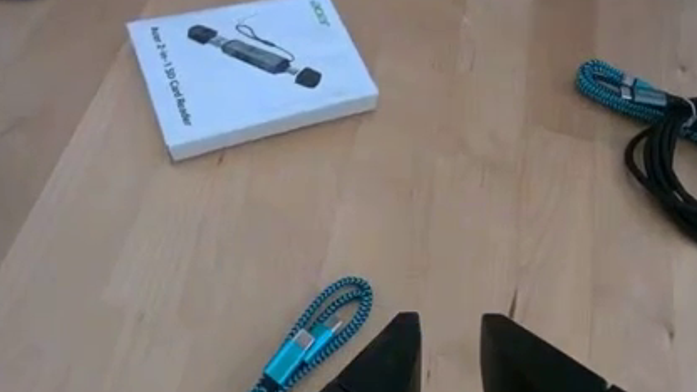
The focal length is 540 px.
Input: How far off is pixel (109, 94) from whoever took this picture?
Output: Approximately 11.8 inches.
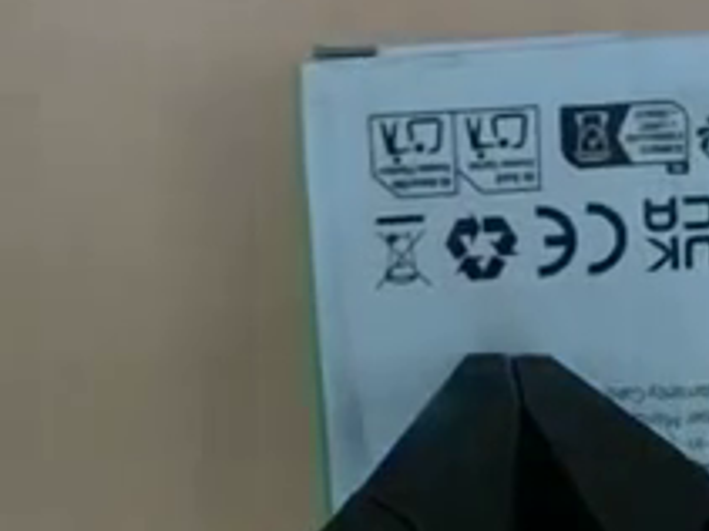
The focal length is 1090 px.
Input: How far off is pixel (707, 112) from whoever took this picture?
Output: Approximately 3.9 inches.
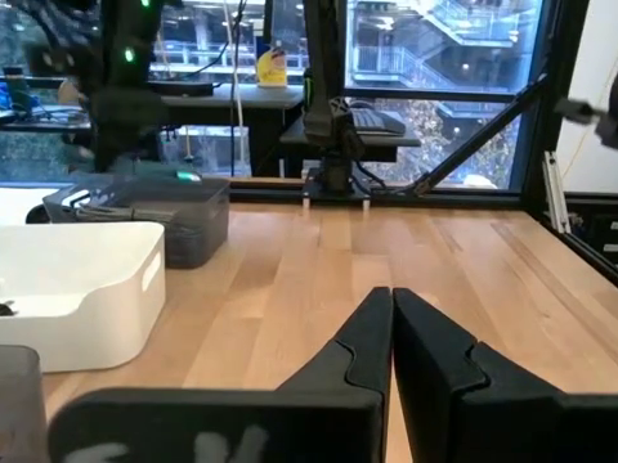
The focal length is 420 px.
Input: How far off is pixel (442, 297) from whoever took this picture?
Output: Approximately 17.7 inches.
